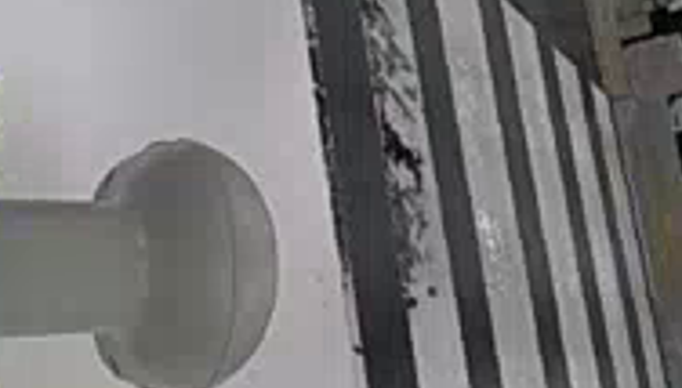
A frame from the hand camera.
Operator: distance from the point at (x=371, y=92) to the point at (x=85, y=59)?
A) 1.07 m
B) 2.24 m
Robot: B
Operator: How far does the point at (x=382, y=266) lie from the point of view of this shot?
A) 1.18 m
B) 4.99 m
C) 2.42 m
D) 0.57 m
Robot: C
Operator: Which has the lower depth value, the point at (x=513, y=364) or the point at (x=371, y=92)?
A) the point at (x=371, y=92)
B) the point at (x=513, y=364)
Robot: A
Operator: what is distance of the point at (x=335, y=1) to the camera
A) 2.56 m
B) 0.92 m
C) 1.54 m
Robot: A
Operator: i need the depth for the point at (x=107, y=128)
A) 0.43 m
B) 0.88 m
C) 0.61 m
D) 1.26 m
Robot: A
